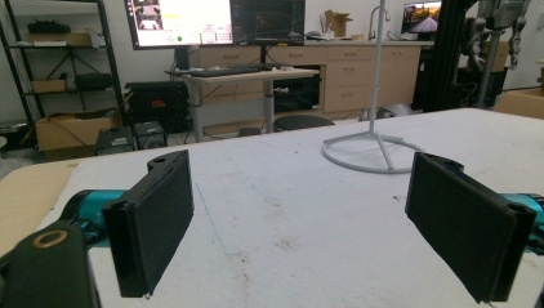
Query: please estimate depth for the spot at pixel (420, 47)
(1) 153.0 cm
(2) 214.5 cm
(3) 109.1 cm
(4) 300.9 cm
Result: 4
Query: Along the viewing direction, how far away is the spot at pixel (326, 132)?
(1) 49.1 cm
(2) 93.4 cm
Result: 1
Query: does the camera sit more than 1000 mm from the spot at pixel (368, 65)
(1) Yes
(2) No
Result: 1
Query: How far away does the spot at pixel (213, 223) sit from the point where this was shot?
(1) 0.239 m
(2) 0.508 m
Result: 1
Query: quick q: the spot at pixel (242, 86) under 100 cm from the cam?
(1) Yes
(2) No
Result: 2
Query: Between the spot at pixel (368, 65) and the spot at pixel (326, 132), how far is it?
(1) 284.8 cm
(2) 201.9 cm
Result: 1
